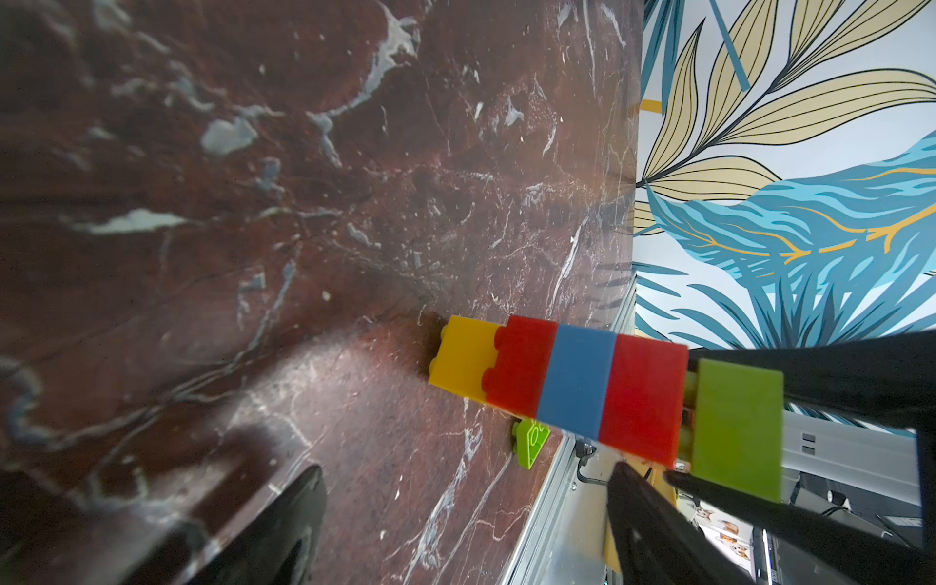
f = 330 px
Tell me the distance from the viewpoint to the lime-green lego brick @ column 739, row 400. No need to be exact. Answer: The lime-green lego brick @ column 739, row 400 sits about 4 in away.
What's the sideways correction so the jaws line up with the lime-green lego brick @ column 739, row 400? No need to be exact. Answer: It comes to 3 in right.
